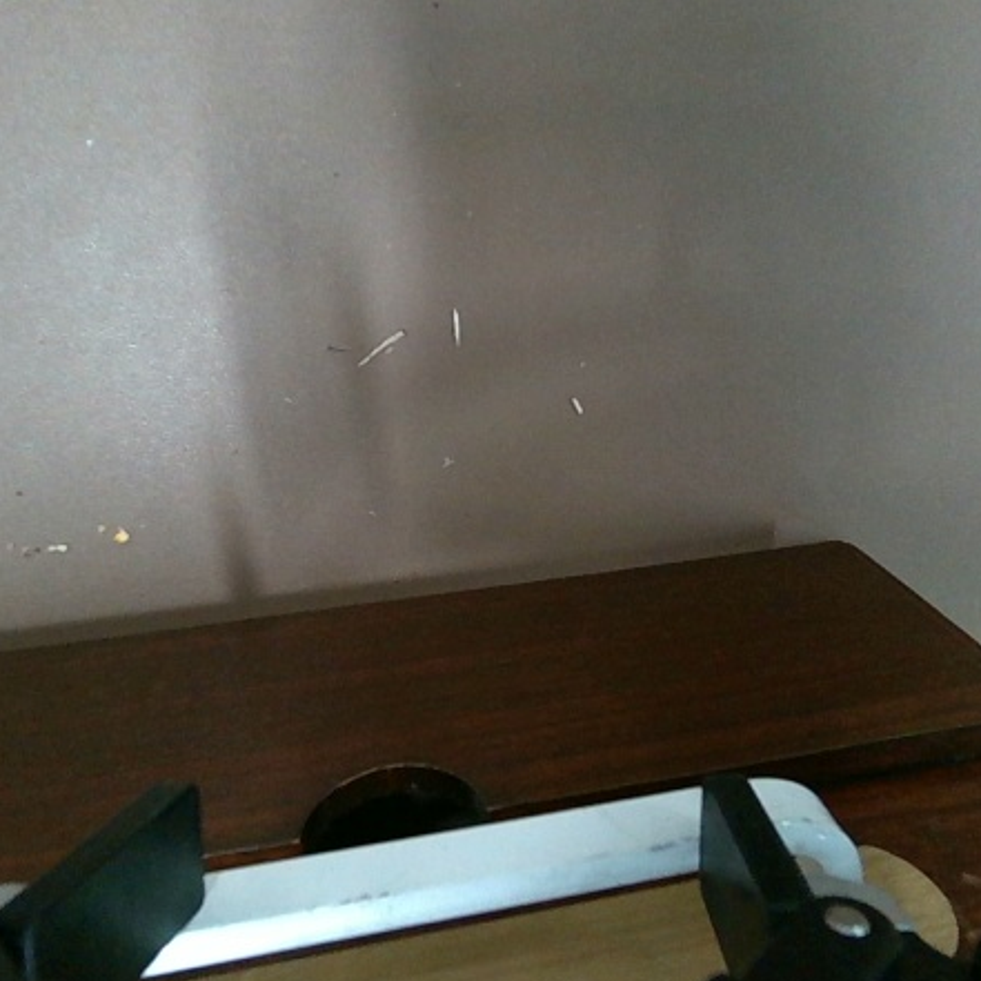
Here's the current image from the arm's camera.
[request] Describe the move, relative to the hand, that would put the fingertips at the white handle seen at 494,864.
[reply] Right: 0.9 cm, then down: 0.3 cm, then back: 1.8 cm.
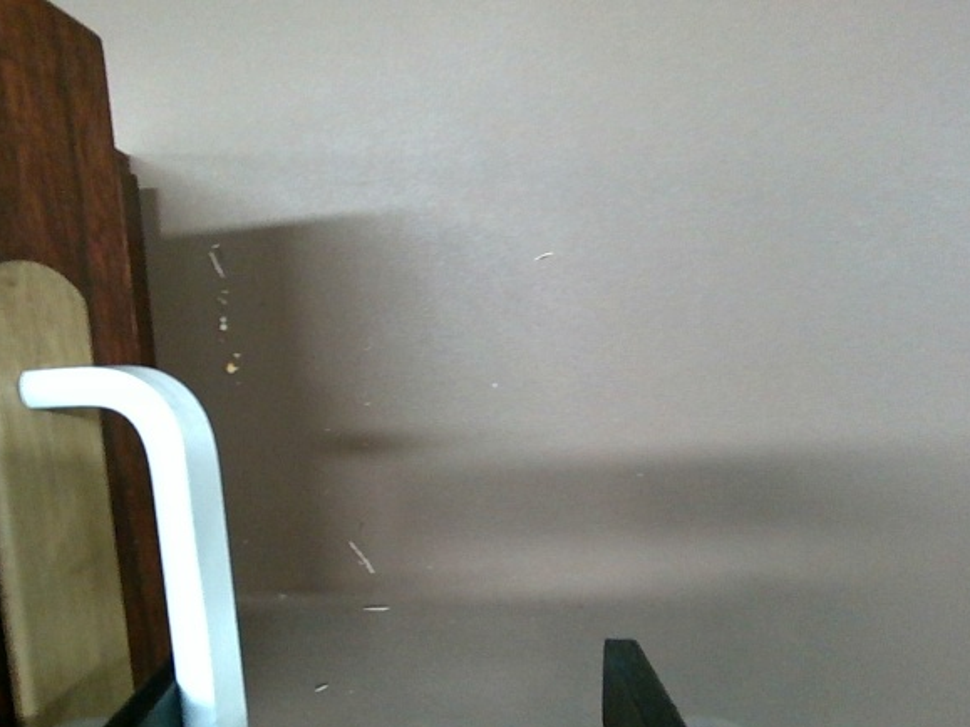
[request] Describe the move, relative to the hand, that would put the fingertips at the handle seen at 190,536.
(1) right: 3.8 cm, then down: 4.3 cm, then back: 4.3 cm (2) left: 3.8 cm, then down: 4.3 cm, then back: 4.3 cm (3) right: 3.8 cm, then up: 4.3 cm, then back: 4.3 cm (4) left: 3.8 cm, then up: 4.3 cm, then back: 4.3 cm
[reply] 4
